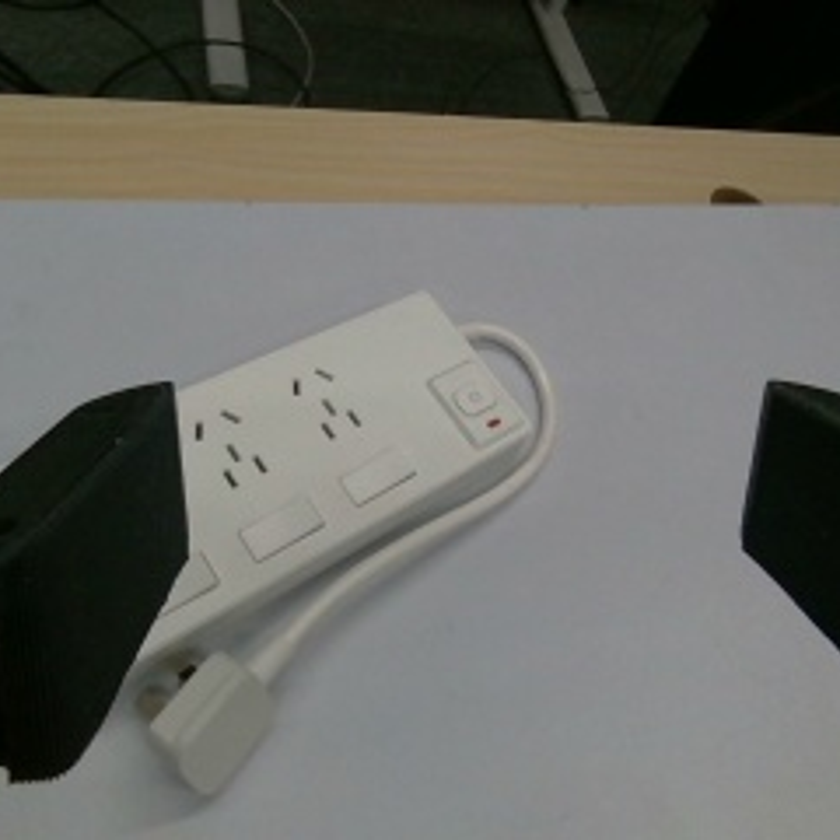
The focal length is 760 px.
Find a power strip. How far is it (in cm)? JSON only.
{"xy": [358, 428], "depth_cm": 31.0}
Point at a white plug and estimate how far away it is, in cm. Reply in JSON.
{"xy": [211, 722], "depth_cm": 23.3}
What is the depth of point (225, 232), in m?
0.38
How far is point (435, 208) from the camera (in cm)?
42.0
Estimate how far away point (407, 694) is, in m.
0.28
